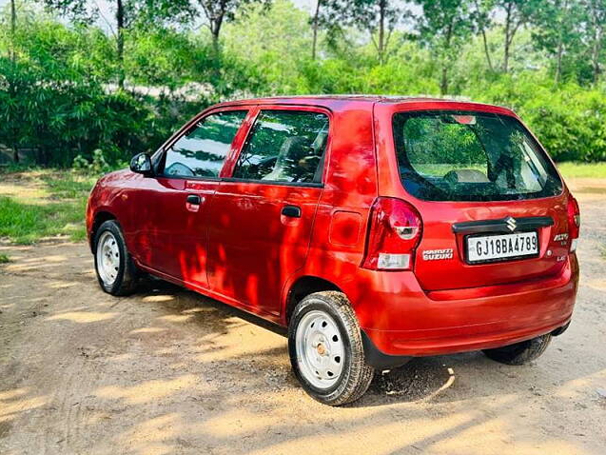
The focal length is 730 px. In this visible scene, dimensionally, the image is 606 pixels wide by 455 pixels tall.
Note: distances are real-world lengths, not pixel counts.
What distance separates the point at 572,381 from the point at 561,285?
0.76m

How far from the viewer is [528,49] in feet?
151

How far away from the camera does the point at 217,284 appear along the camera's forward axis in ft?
16.1

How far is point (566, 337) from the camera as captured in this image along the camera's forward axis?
5.48m

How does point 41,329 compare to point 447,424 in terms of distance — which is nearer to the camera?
point 447,424

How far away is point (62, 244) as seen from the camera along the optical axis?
8.48 metres

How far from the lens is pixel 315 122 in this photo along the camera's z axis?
435cm

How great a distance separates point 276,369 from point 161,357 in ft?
2.53

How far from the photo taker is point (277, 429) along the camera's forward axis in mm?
3764

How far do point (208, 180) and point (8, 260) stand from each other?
3.48 metres

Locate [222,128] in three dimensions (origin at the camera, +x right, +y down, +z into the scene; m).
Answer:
(-0.57, -0.69, 5.11)

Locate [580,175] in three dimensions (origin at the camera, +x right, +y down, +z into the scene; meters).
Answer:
(7.17, -1.34, 18.83)

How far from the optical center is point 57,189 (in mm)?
12044

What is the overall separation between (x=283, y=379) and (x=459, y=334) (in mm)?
1194

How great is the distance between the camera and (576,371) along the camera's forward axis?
4.76 meters

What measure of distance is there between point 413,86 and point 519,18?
44.9 ft

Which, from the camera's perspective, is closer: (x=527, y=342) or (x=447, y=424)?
(x=447, y=424)

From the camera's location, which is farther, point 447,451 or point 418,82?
point 418,82

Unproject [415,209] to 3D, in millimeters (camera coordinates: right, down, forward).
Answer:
(568, -89, 3694)

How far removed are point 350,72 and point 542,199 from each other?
15126 millimetres

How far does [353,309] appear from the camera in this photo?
3858 mm

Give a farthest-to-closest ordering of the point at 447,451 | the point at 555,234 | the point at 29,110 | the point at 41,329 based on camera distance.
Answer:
1. the point at 29,110
2. the point at 41,329
3. the point at 555,234
4. the point at 447,451

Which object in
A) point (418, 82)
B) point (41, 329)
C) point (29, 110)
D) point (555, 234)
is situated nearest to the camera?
point (555, 234)
